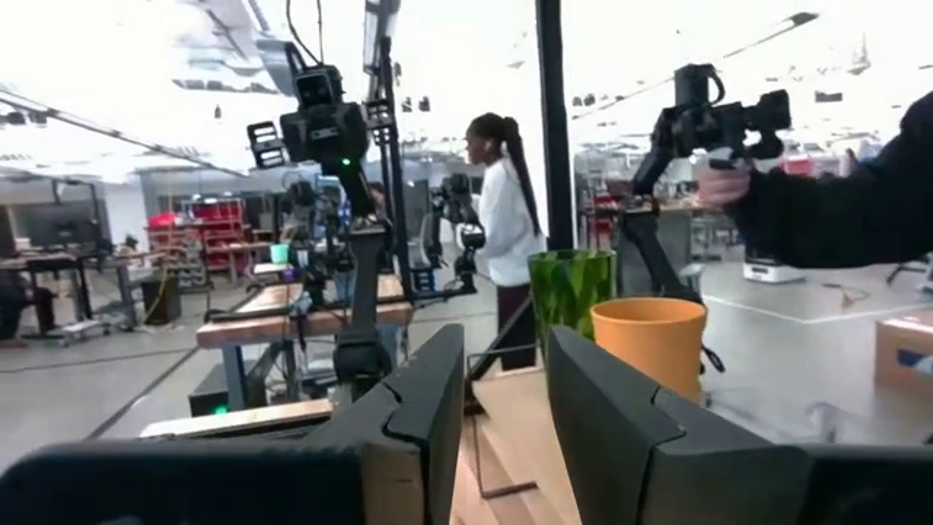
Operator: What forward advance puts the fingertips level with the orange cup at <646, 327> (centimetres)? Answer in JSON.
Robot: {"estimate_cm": 21.0}
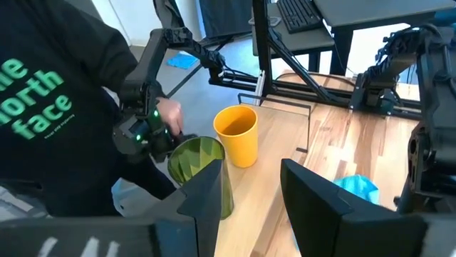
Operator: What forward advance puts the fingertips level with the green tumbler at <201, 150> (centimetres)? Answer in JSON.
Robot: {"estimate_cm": 25.2}
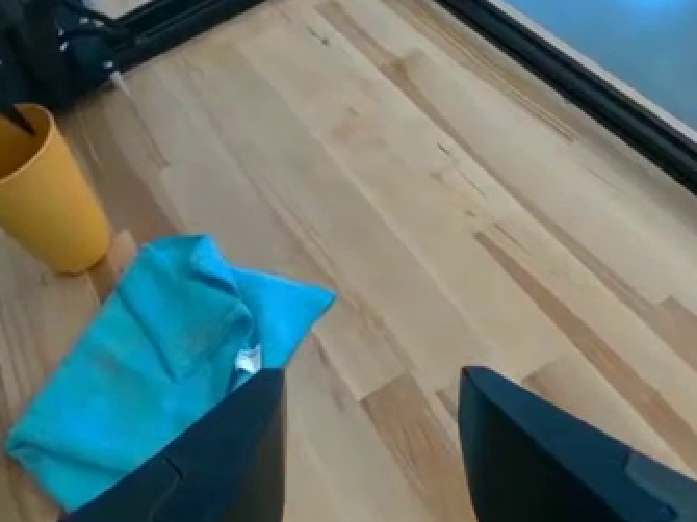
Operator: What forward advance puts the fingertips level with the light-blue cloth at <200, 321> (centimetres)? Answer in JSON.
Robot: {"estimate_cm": 34.5}
